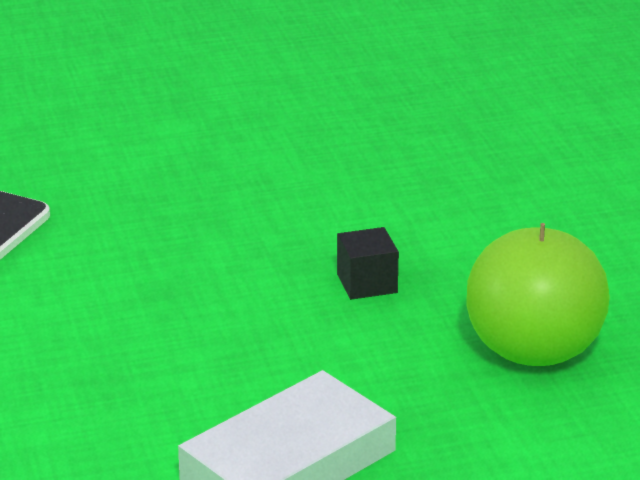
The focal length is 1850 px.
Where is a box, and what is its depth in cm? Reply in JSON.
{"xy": [294, 437], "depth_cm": 93.3}
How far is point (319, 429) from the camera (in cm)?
93.9
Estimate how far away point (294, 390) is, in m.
0.968
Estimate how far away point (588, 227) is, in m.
1.156
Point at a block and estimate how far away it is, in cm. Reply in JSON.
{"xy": [367, 263], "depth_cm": 107.4}
